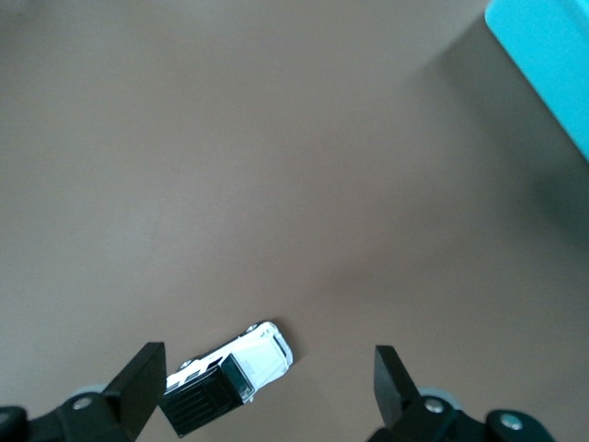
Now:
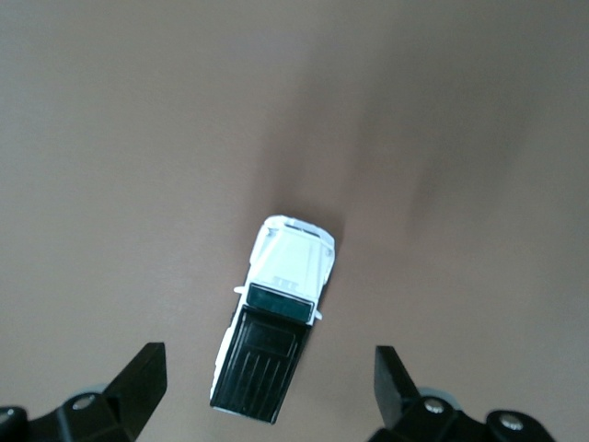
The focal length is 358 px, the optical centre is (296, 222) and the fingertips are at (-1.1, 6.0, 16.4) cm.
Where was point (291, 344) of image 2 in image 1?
[225, 405]
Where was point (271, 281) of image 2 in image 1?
[242, 361]
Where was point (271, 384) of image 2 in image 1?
[198, 417]
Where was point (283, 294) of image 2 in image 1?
[242, 372]
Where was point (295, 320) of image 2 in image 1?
[237, 394]
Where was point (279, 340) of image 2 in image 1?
[221, 398]
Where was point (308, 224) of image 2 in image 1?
[285, 343]
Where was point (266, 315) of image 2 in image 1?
[225, 379]
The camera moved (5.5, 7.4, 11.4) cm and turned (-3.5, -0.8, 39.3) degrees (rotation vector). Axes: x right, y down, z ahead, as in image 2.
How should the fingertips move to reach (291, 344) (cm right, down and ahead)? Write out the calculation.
Same point in image 1: (225, 405)
Lens distortion: small
Without the rotation = (225, 405) rotated by (3.5, 0.8, -39.3) degrees = (353, 381)
Parallax in x = 353 - 291 = 62 px
Pixels from centre = 353 - 296 = 57 px
Depth = (focal length · move right - pixels from centre · move ahead) / parallax = (358 · 5.5 - 57 · 11.4) / 62 = (1969 - 649.8) / 62 = 1319.2 / 62 = 21.3 cm
Right of the camera = (x - centre x) · depth / focal length = (291 - 296) · 21.3 / 358 = -0.3 cm
Down from the camera = (y - centre y) · depth / focal length = (344 - 222) · 21.3 / 358 = 7.3 cm
From the fingertips = (right, down, depth) - fingertips = (-0.3, 7.3, 21.3) - (-1.1, 6.0, 16.4) = (0.8, 1.3, 4.9) cm
Between the fingers? no
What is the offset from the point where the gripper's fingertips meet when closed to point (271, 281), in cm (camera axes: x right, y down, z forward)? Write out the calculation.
Same point in image 1: (242, 361)
Lens distortion: small
Without the rotation = (242, 361) rotated by (3.5, 0.8, -39.3) degrees = (339, 339)
Parallax in x = 339 - 271 = 68 px
Pixels from centre = 339 - 296 = 43 px
Depth = (focal length · move right - pixels from centre · move ahead) / parallax = (358 · 5.5 - 43 · 11.4) / 68 = (1969 - 490.2) / 68 = 1478.8 / 68 = 21.7 cm
Right of the camera = (x - centre x) · depth / focal length = (271 - 296) · 21.7 / 358 = -1.5 cm
Down from the camera = (y - centre y) · depth / focal length = (281 - 222) · 21.7 / 358 = 3.6 cm
From the fingertips = (right, down, depth) - fingertips = (-1.5, 3.6, 21.7) - (-1.1, 6.0, 16.4) = (-0.4, -2.4, 5.3) cm
Between the fingers? no
